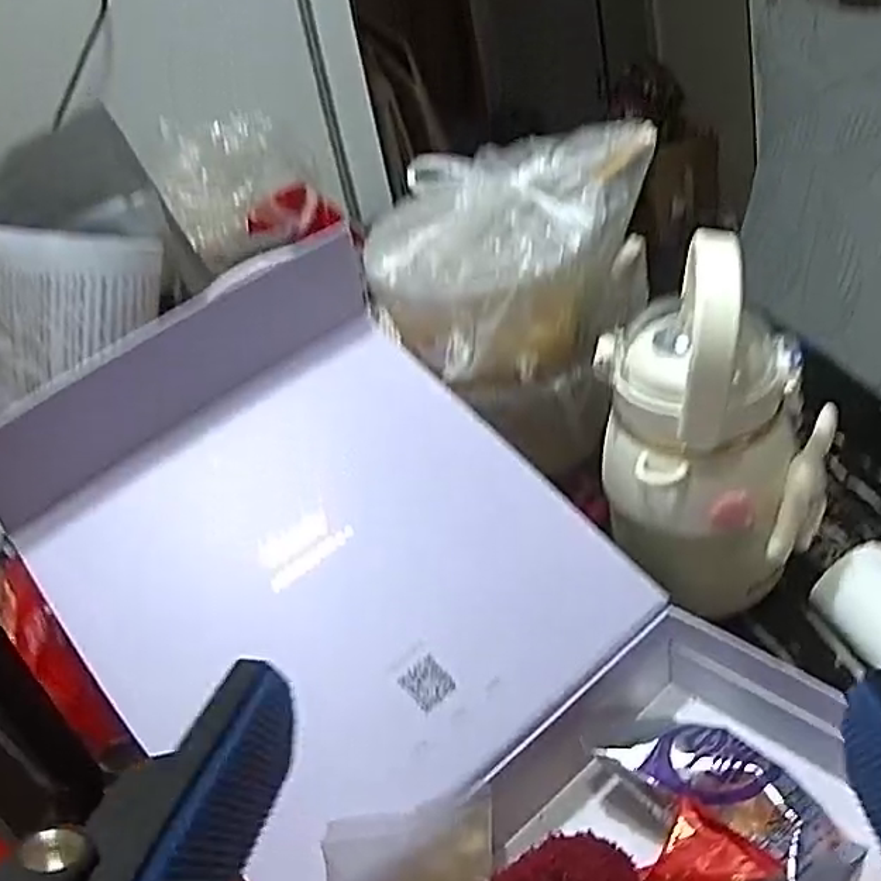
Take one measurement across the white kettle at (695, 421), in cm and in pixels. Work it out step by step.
True size ~ 13.5 cm
Edge pixels: (636, 318), (781, 572)
Size in pixels = sqrt((781 - 636)**2 + (572 - 318)**2) = 292 px
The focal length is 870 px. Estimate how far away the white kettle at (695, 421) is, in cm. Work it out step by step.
Depth = focal length * true size / size in pixels = 870 * 13.5 / 292 = 40.2 cm
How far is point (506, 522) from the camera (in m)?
0.40
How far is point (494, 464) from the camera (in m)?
0.42
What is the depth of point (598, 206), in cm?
47.4
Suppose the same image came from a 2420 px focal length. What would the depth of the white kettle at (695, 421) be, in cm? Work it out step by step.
Depth = focal length * true size / size in pixels = 2420 * 13.5 / 292 = 111.9 cm
